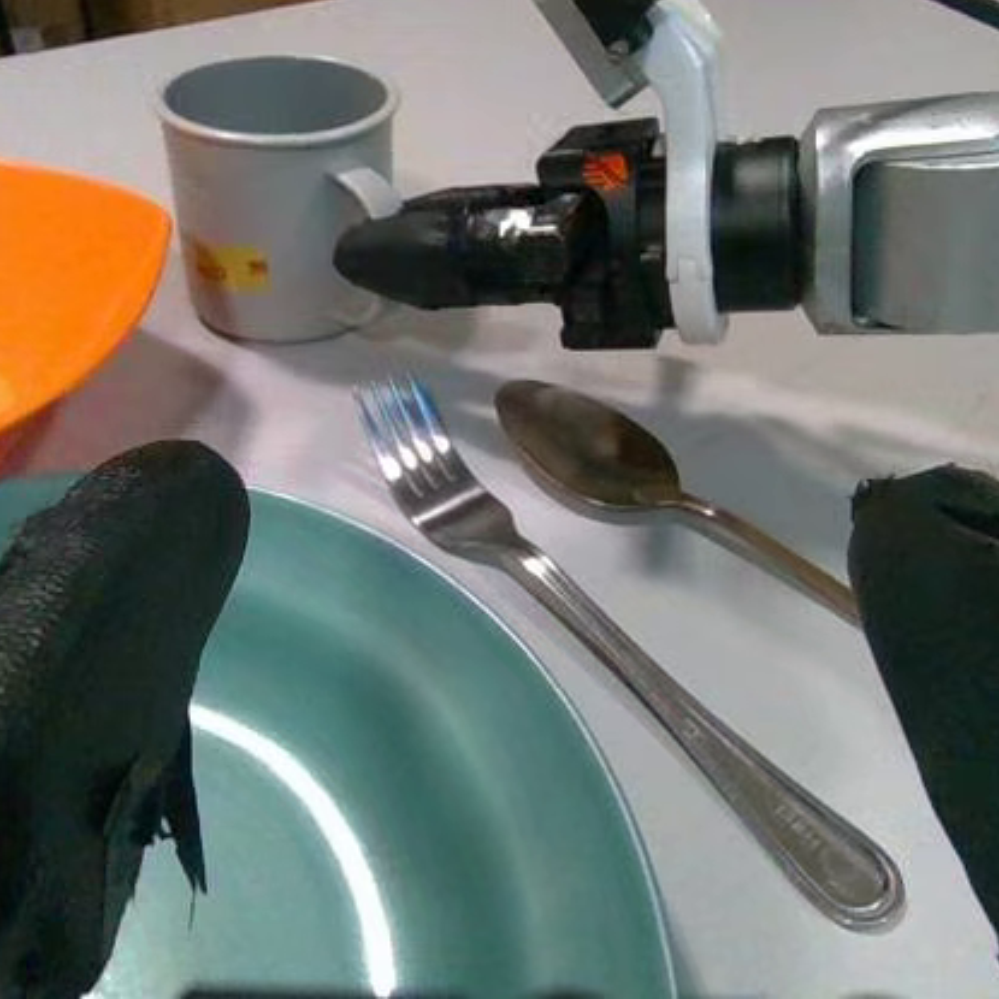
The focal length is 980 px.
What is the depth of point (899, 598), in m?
0.091
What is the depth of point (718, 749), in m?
0.225
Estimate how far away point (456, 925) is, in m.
0.181
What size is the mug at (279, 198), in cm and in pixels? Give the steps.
Physical size ≈ 10.2 cm
Edges: (276, 56), (283, 340)
Apparent size = √((283 - 276)² + (340 - 56)²) = 284 px
